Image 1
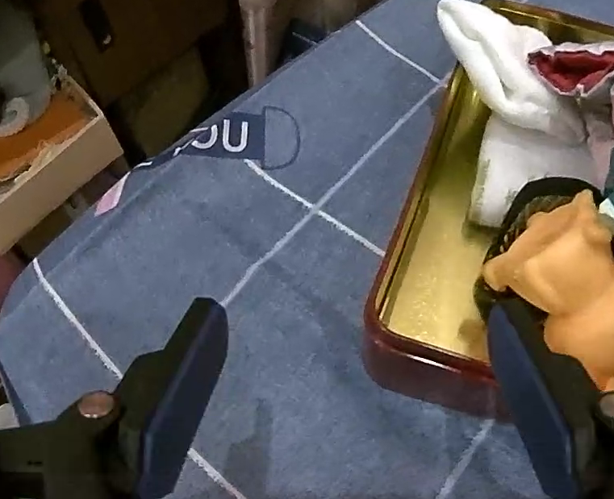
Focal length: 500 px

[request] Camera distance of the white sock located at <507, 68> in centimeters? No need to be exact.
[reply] 21 centimetres
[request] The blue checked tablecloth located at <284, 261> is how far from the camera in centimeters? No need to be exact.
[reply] 24 centimetres
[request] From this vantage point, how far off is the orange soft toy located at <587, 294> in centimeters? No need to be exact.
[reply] 16 centimetres
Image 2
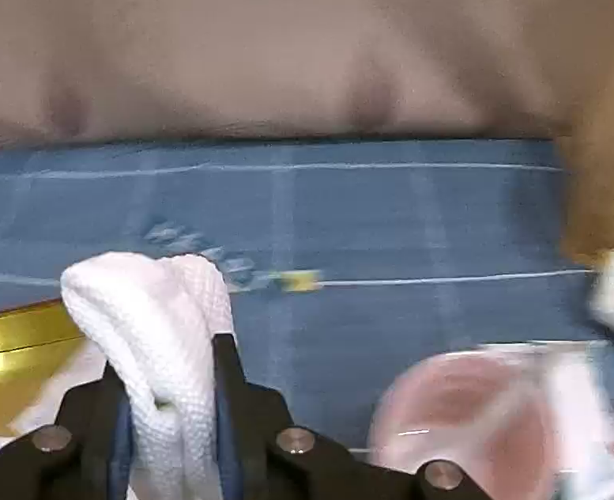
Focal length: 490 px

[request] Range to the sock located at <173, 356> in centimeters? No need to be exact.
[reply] 10 centimetres
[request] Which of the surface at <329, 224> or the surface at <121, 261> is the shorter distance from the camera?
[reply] The surface at <121, 261>
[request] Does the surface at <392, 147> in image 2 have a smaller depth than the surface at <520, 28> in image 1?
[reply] No
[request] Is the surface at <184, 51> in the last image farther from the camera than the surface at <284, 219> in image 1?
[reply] Yes
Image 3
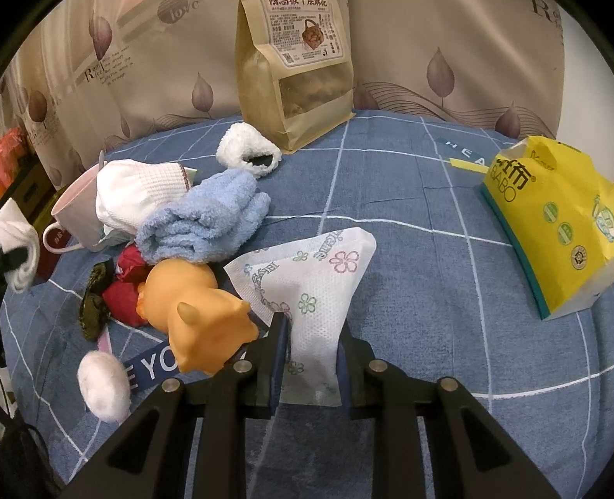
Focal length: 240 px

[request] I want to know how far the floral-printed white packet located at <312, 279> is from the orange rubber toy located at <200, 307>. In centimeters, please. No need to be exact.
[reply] 6 centimetres
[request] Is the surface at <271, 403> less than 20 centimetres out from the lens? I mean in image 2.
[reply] Yes
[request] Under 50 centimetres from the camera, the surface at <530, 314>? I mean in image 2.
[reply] Yes
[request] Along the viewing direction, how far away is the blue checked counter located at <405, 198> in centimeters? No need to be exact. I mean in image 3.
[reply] 20 centimetres
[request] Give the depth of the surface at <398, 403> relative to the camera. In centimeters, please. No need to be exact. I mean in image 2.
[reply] 22 centimetres
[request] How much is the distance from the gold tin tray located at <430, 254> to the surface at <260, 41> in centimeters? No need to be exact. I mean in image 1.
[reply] 54 centimetres
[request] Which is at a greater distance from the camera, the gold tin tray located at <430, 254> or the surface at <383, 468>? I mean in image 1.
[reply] The gold tin tray located at <430, 254>
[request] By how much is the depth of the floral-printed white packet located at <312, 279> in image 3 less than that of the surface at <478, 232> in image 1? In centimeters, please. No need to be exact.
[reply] 13 centimetres
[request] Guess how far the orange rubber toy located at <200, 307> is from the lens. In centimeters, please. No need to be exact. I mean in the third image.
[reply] 10 centimetres
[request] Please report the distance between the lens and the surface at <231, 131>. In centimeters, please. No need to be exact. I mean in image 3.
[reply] 23 centimetres
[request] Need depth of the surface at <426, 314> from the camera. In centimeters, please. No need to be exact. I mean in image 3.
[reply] 13 centimetres
